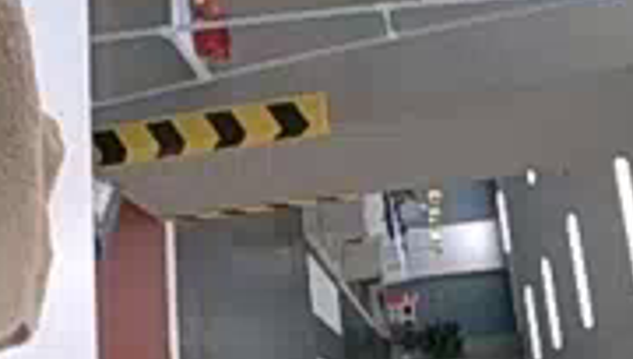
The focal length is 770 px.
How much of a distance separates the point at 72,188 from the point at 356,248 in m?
8.174

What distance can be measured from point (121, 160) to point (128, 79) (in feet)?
0.814

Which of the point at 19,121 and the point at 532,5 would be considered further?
the point at 532,5

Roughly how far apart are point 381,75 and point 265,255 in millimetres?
3036

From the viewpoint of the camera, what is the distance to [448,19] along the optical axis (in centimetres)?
220.1

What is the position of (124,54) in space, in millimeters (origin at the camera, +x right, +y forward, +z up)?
(-603, 2394, 386)

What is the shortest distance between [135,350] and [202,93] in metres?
0.983

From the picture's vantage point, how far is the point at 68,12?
1.829ft

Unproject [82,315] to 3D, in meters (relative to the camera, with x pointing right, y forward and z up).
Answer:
(-0.158, 0.499, -0.091)

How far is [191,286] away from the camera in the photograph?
11.273 ft

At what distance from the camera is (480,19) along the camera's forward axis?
2.133 metres

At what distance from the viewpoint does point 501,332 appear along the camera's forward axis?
1488.0cm

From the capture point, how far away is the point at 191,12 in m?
2.132

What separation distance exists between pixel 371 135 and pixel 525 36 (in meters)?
0.516

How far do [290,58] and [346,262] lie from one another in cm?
659.1

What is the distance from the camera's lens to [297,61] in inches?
86.25

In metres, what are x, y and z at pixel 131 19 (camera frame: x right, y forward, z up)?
(-0.590, 2.438, 0.503)

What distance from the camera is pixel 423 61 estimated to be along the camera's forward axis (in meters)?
2.226

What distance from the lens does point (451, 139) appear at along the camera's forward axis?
8.114 ft

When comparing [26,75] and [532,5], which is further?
[532,5]
